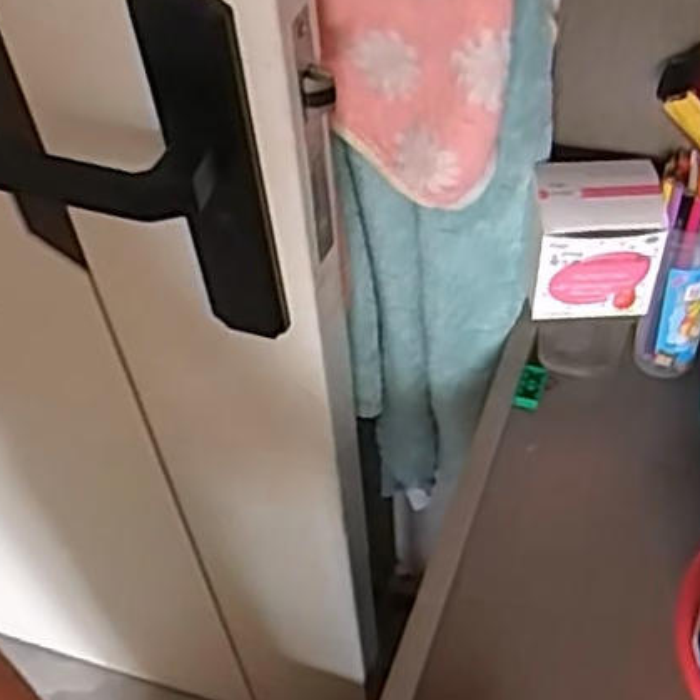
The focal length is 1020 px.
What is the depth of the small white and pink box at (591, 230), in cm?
66.7
